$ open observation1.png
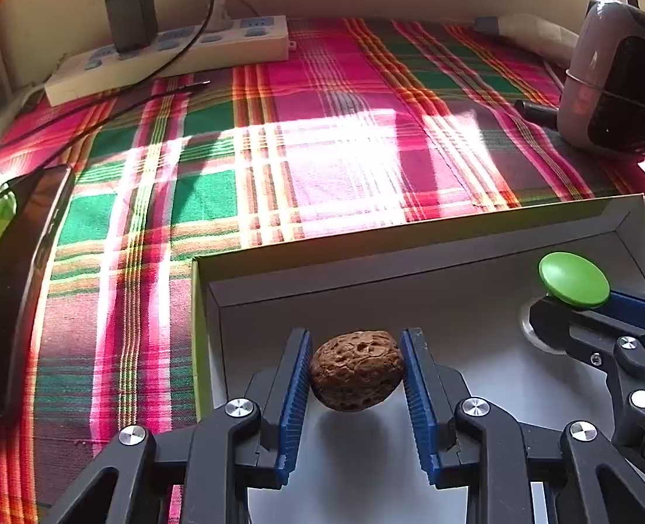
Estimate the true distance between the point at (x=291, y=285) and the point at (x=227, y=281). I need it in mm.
26mm
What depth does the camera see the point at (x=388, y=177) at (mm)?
198mm
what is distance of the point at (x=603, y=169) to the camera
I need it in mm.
219mm
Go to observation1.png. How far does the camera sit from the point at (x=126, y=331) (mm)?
142mm
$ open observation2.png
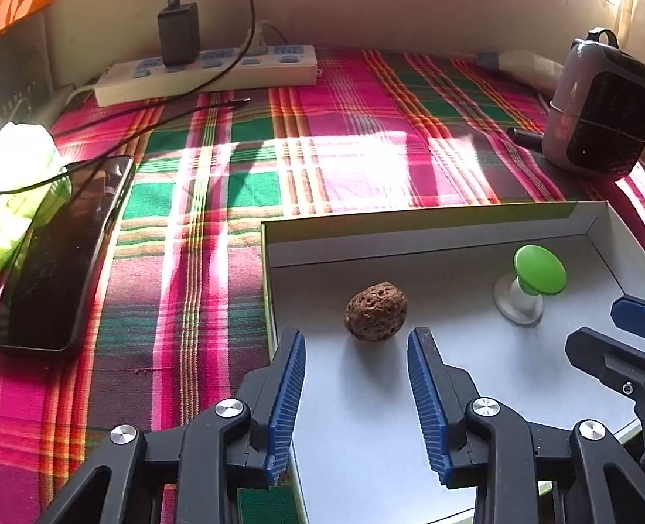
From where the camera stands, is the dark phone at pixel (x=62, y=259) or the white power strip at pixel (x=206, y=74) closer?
the dark phone
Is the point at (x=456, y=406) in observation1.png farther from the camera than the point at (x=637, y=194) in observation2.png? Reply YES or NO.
NO
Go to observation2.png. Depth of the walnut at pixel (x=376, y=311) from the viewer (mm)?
152mm
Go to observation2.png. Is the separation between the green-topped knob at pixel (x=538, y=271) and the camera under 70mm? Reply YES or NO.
NO
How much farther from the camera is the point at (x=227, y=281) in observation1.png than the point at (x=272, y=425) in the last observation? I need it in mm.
57mm
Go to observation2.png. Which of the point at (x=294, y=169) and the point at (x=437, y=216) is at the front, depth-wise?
the point at (x=437, y=216)
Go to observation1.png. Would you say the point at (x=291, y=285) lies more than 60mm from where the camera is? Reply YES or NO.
YES
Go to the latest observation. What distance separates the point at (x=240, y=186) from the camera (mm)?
241mm
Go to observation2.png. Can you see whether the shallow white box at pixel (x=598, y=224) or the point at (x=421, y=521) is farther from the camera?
the shallow white box at pixel (x=598, y=224)
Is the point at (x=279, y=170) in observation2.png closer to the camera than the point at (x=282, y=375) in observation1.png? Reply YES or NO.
NO
